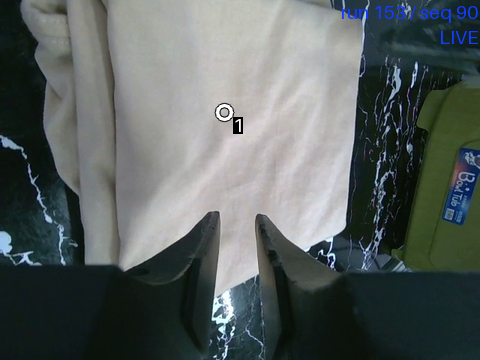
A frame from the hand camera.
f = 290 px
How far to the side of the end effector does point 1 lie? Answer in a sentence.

In the left-right direction, point 1 is displaced from the claw by 9 mm to the left.

